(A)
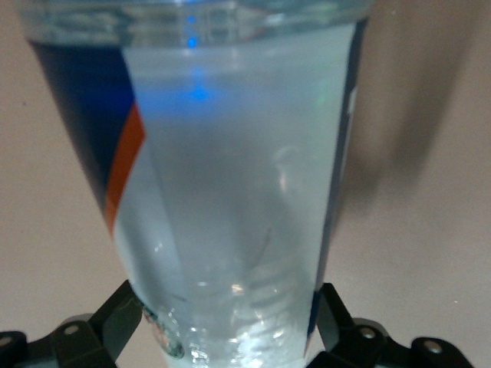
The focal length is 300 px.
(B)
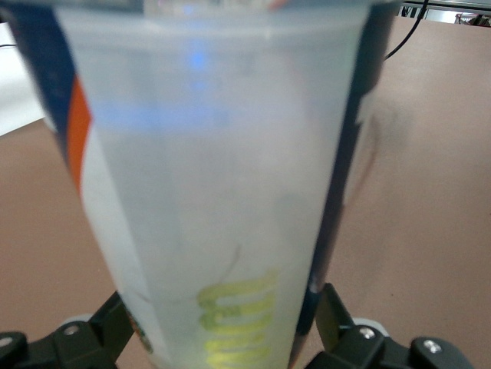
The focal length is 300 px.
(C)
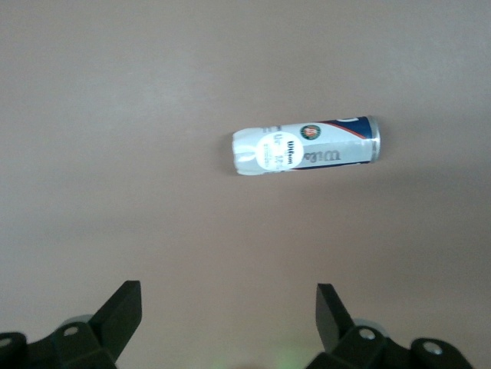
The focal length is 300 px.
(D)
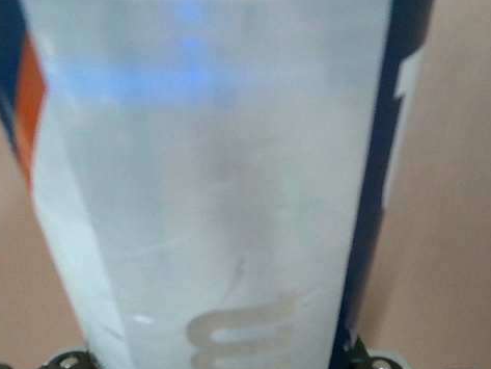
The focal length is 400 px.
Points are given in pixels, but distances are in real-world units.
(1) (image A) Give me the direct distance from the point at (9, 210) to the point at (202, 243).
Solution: 5.2 inches
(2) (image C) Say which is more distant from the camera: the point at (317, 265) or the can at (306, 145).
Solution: the point at (317, 265)
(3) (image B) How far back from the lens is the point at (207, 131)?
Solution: 2.7 inches
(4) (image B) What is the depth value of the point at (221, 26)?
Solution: 2.2 inches
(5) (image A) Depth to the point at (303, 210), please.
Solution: 4.7 inches
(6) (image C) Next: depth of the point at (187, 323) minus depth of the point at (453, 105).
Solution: 5.4 inches
